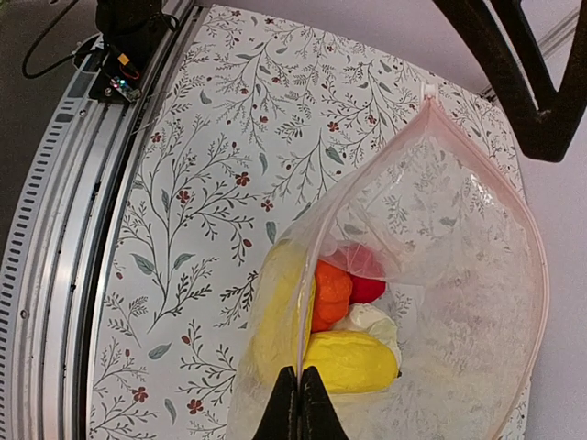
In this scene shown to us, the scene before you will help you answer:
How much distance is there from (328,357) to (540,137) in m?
0.211

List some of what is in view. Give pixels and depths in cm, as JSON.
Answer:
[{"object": "cauliflower", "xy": [367, 321], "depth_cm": 28.9}]

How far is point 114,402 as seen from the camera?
26.5 cm

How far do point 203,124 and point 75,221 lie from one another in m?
0.209

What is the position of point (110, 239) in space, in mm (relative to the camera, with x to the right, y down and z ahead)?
(-215, 25, 322)

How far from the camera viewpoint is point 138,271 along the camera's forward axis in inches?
12.59

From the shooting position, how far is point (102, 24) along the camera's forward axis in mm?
298

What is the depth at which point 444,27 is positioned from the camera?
20.43 inches

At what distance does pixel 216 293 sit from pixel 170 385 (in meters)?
0.120

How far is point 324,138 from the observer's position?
44.0cm

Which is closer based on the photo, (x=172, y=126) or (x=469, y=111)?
(x=172, y=126)

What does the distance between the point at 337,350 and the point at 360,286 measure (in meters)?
0.088

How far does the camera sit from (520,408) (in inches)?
15.50

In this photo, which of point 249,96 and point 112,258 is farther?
point 249,96

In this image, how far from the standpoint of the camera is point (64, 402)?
245mm

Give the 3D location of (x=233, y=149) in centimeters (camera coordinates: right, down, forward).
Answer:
(-8.0, -8.9, 39.6)

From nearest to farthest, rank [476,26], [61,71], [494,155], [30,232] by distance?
[476,26], [30,232], [61,71], [494,155]

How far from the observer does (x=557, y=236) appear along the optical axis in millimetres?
457
